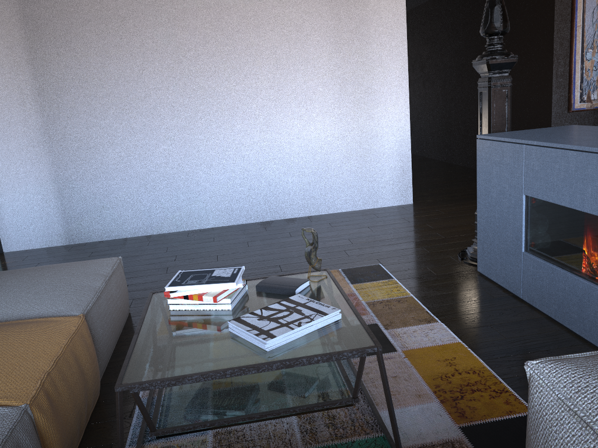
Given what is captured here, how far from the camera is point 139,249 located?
14.6ft

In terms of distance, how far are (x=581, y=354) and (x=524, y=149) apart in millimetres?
1803

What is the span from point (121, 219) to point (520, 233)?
3.59m

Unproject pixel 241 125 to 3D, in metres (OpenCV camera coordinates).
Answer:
(-0.54, -0.95, 4.85)

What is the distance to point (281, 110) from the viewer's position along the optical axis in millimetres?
4871

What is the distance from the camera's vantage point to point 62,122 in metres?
4.61

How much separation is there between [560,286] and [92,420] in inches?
81.9

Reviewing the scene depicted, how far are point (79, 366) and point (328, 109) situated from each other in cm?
363

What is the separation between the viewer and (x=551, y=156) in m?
2.32

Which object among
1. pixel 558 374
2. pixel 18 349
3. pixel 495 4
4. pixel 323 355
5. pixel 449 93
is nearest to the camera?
pixel 558 374

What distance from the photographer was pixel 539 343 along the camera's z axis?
2.27 meters

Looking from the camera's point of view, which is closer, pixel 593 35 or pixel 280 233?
pixel 280 233

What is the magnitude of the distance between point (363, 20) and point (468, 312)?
126 inches

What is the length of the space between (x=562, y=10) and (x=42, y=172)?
517cm

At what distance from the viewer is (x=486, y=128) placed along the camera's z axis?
3199mm

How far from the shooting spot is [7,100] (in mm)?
4500

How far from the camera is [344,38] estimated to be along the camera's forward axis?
481 centimetres

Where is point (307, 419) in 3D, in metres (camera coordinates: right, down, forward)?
(0.03, 0.69, 1.86)

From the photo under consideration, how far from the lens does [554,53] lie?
5.14m

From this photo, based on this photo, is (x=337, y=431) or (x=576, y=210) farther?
(x=576, y=210)

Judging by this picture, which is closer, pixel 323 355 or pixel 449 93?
pixel 323 355

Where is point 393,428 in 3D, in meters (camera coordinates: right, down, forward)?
(0.28, 0.60, 1.55)

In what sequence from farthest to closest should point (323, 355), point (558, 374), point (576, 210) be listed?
point (576, 210) → point (323, 355) → point (558, 374)
